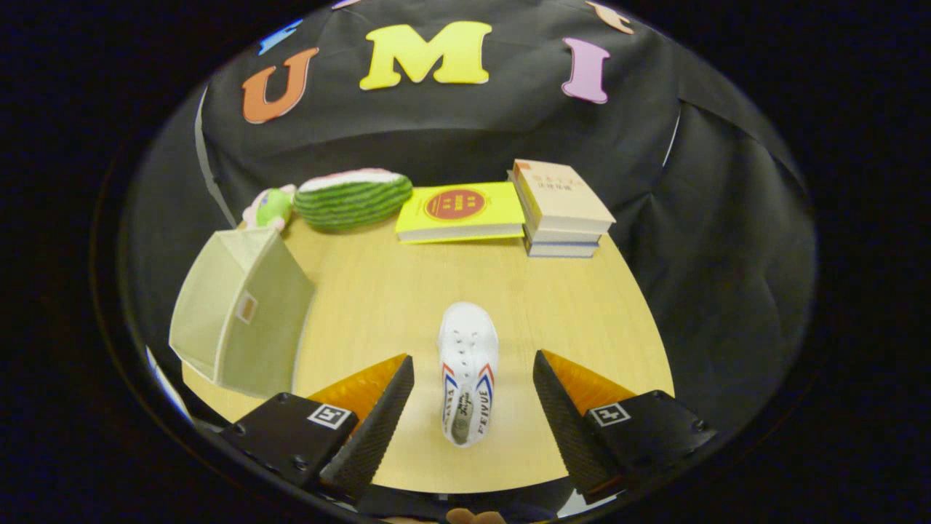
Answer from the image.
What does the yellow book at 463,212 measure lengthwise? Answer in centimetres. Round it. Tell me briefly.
close to 28 cm
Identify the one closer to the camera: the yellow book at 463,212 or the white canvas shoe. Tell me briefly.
Closer: the white canvas shoe
